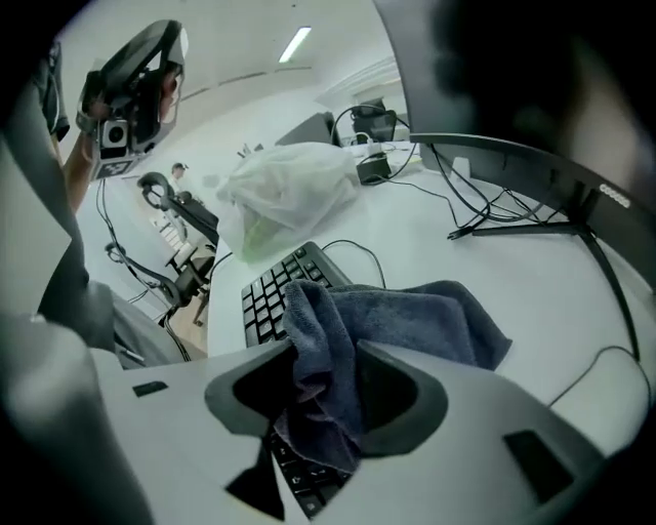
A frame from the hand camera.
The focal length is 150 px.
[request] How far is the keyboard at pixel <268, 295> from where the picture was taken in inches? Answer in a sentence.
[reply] Along the camera's viewing axis, the keyboard at pixel <268, 295> is 7 inches out.
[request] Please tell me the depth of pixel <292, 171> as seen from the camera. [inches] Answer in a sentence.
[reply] Relative to the camera, pixel <292, 171> sits at a depth of 10 inches.
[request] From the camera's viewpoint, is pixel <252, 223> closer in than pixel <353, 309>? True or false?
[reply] False.
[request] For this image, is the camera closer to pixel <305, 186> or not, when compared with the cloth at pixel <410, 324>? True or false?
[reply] False.
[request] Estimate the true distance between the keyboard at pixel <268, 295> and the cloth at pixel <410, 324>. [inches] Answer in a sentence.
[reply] A string stretched from the keyboard at pixel <268, 295> to the cloth at pixel <410, 324> would measure 6 inches.
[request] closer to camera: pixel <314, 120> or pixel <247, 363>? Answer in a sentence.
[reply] When pixel <314, 120> and pixel <247, 363> are compared by distance to the camera, the closer is pixel <247, 363>.
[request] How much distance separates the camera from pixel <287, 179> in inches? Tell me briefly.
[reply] Looking through the camera, pixel <287, 179> is about 10 inches away.
